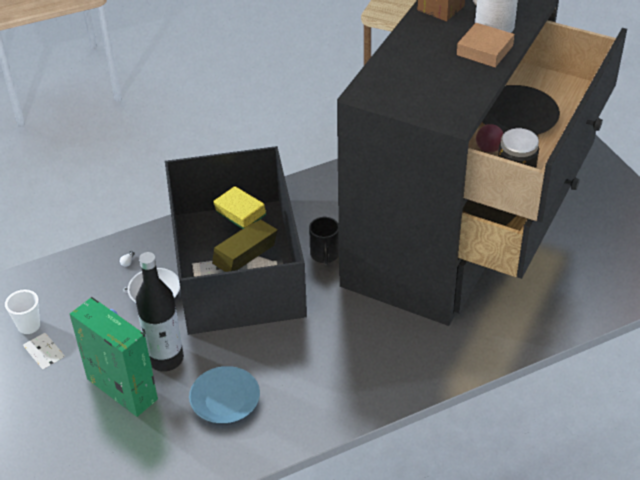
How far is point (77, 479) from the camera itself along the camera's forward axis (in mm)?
2160

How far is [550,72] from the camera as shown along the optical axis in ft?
8.06

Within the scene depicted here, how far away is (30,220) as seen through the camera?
3.90m

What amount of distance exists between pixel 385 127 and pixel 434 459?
4.444 feet

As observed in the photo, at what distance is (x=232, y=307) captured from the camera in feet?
7.79

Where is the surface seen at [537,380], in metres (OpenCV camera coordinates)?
(0.650, 0.420, 3.360)

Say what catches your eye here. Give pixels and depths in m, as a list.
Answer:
- block (244, 246): 2.428 m

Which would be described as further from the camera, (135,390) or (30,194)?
(30,194)

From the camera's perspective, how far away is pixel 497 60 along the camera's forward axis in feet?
7.21

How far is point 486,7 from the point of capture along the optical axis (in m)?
2.24

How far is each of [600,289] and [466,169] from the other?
0.54m

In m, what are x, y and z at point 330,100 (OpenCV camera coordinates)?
(0.040, -0.538, 4.339)

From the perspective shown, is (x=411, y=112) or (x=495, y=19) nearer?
(x=411, y=112)

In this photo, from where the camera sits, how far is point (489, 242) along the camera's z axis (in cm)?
223.0

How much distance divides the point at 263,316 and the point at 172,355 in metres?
0.22

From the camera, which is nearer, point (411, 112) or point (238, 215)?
point (411, 112)

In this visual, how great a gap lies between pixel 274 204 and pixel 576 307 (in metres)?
0.75

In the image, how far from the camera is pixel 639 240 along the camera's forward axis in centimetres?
258.2
